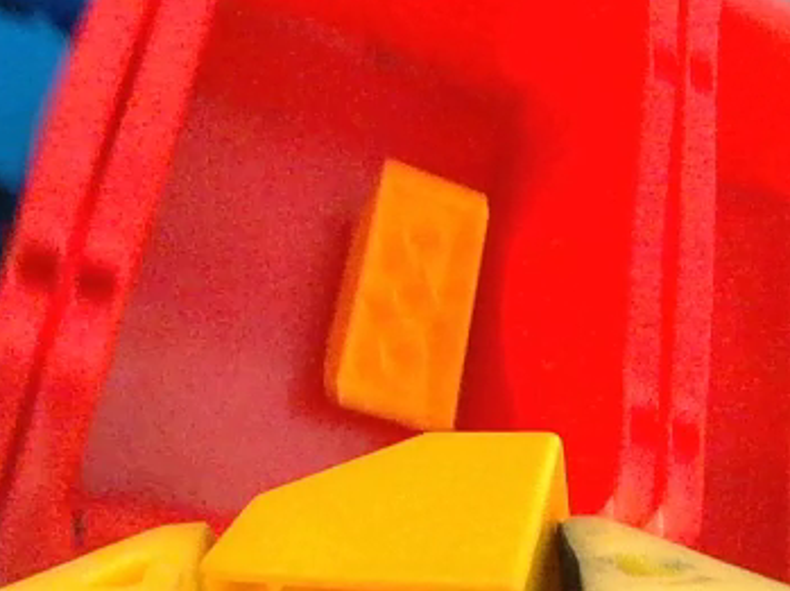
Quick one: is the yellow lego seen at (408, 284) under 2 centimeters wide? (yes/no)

no

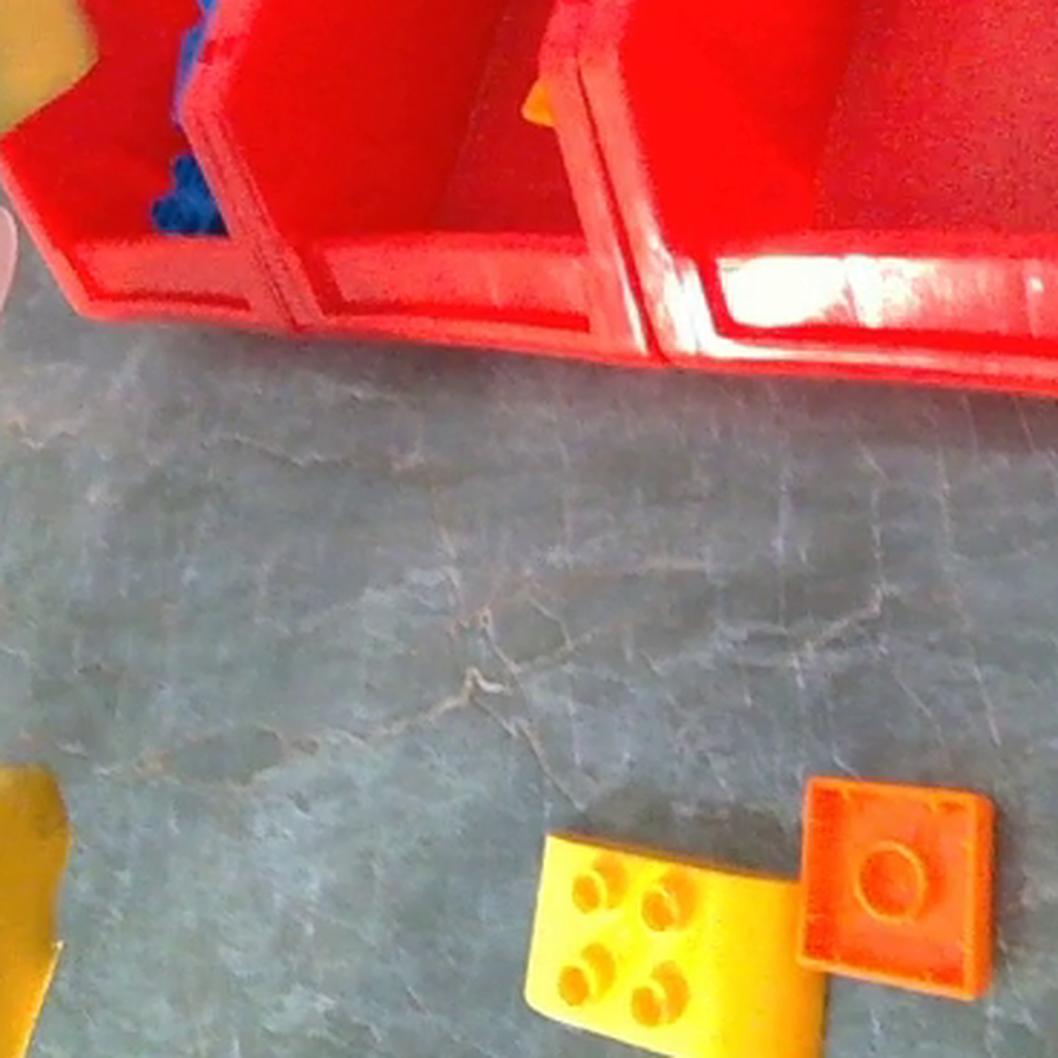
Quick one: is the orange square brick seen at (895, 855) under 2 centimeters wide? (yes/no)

no

